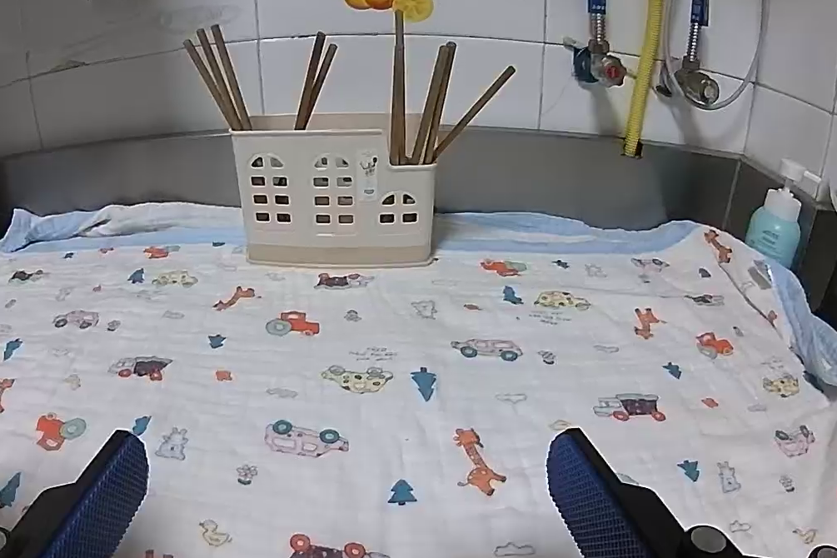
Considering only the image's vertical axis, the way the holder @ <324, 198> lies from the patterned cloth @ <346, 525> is up.
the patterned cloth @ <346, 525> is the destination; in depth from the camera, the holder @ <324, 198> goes closer
